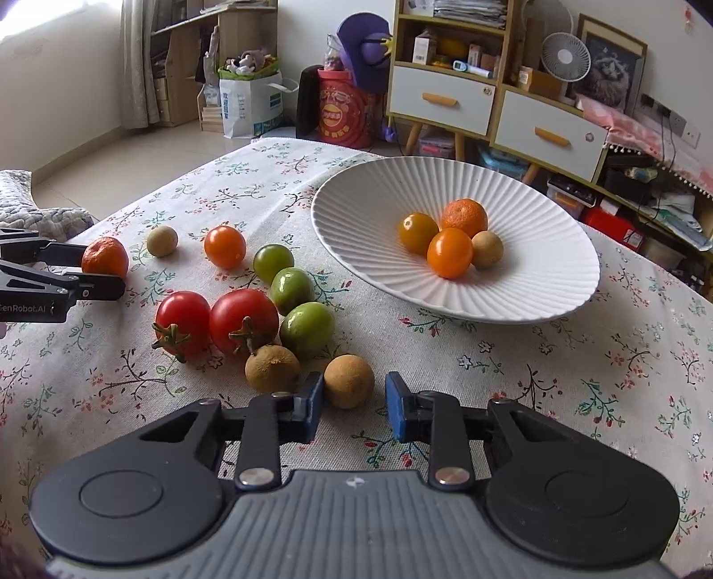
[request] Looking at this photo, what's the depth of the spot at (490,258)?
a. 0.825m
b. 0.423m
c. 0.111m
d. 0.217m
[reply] d
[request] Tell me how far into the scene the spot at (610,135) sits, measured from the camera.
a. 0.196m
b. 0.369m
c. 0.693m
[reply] c
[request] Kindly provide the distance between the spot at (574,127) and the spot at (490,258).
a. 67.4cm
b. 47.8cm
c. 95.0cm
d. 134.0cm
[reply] c
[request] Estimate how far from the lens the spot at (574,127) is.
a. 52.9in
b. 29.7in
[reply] b
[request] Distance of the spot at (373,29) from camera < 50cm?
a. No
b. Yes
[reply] a
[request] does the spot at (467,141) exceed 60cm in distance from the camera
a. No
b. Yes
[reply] b
